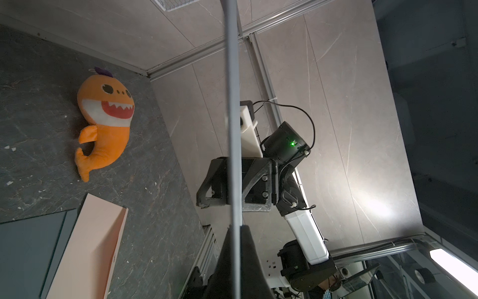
Q1. The gripper should steer clear of the pink envelope. Does that mean moving down or up in the image?
A1. up

Q2. in the photo, which way should the gripper shift sideways to get in line with the pink envelope?
A2. left

Q3. Answer left or right: which side of the orange fish toy is the hand on in the photo?
A3. right

Q4. would the gripper's fingertips end up short of the orange fish toy after going 50 cm forward?
A4. no

Q5. For moving the orange fish toy to the pink envelope, state the direction in the image: up or down.
A5. down

Q6. If the gripper travels 20 cm the way it's pointing, do its fingertips stop short of the point level with the pink envelope?
A6. no

